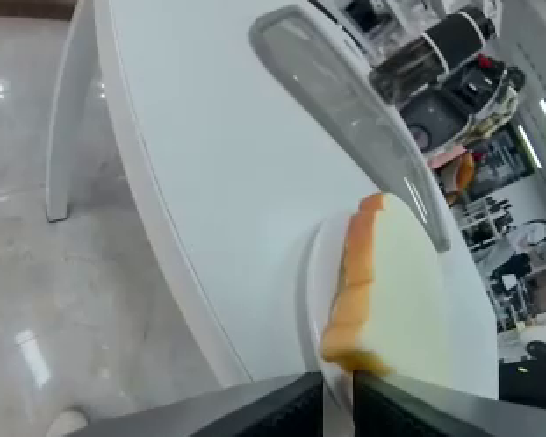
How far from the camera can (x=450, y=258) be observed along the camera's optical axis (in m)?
0.343

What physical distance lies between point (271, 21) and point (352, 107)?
131 mm

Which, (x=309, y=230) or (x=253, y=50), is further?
(x=253, y=50)

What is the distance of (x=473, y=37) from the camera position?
0.329 meters

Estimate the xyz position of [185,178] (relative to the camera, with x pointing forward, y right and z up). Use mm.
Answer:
(112, -37, 17)

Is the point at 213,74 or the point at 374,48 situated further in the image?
the point at 374,48

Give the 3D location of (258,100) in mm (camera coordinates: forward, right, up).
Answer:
(173, -11, 78)

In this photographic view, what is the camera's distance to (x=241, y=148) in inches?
5.57

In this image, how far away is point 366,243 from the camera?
0.418 ft

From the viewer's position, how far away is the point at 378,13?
2408 millimetres

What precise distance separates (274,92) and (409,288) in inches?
6.45

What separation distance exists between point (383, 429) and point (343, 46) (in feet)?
1.916

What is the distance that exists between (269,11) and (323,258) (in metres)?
0.294

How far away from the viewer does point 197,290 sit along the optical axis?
3.73 inches

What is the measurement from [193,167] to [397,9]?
8.492 feet

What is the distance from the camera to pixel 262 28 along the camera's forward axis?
22.2 cm

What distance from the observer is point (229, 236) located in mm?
113

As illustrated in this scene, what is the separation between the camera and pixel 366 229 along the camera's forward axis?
0.435 feet

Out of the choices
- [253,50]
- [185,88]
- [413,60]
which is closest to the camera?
[185,88]

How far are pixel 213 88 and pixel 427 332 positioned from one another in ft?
0.599

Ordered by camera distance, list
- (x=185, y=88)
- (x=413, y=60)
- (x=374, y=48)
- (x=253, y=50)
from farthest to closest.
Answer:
(x=374, y=48) > (x=413, y=60) > (x=253, y=50) > (x=185, y=88)

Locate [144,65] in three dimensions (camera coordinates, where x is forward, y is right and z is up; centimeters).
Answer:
(12.3, -6.6, 7.5)

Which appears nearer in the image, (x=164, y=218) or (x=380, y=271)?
(x=164, y=218)
